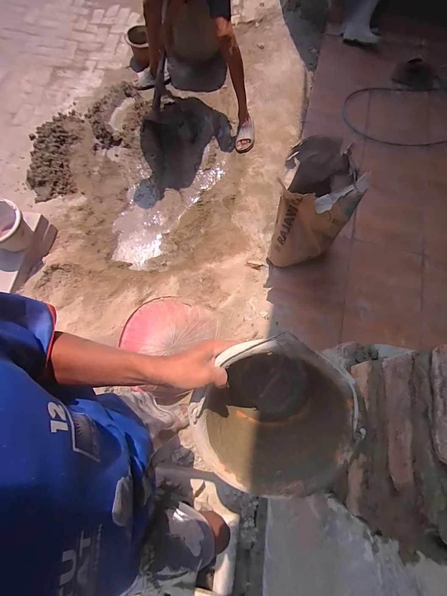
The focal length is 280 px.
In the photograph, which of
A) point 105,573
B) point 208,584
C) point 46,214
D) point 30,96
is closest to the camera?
point 105,573

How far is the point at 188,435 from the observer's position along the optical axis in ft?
4.116

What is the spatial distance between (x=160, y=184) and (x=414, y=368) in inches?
69.54

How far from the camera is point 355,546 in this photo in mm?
457

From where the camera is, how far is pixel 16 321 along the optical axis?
1.210ft

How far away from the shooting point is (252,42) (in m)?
2.153

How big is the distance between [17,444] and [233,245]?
1.455 m

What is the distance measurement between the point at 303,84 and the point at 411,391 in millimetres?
2213

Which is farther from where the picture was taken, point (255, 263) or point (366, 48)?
point (366, 48)

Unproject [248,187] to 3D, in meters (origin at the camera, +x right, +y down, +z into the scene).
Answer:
(0.154, -0.681, 1.736)

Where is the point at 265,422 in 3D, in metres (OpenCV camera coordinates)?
(0.084, 0.247, 0.556)

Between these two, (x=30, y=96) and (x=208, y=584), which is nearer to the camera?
(x=208, y=584)

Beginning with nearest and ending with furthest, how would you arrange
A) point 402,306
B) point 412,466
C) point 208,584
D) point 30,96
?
point 412,466, point 208,584, point 402,306, point 30,96

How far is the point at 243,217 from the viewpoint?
65.21 inches

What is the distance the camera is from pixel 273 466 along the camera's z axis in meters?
0.476

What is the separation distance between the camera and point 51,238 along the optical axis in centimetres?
162.3

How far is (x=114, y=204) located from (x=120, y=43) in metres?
1.312

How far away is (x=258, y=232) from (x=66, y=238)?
1120 mm

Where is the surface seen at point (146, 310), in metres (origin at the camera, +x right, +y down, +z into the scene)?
(-0.309, 0.052, 1.131)

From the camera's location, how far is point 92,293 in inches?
54.64

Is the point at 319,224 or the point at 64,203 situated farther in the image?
the point at 64,203

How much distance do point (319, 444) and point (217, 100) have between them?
7.071 ft

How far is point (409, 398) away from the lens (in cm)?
39.9
